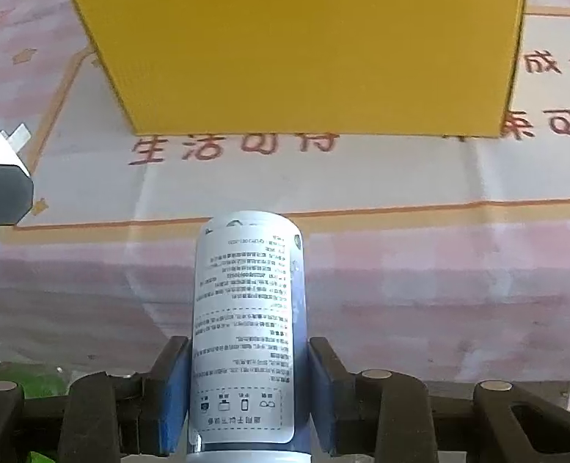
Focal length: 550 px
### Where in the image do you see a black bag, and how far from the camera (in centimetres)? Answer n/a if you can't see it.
n/a

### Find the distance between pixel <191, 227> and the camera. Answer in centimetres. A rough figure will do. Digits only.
31

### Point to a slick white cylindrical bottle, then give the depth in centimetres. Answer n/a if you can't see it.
<247, 318>, 13 cm

